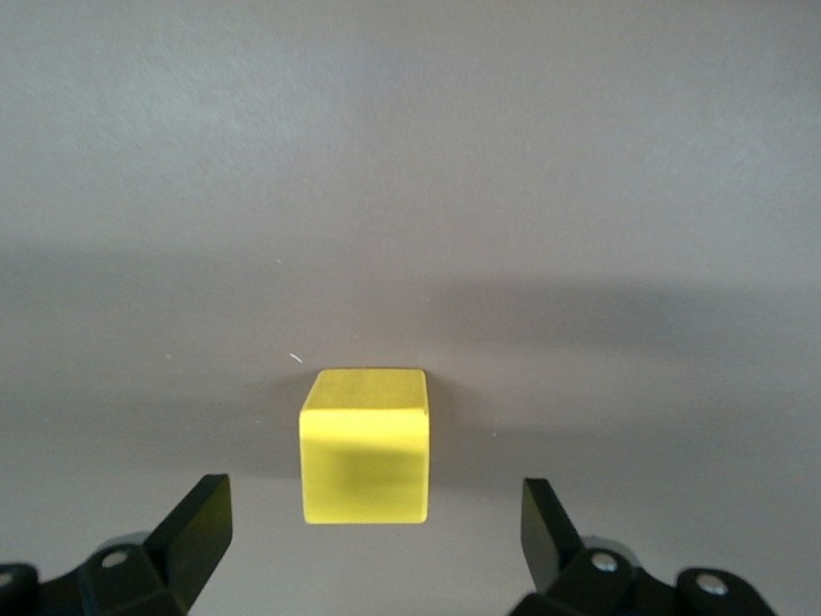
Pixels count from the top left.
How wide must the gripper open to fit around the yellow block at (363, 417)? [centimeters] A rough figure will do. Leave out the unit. 5
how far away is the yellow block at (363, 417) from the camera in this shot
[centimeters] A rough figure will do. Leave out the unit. 19
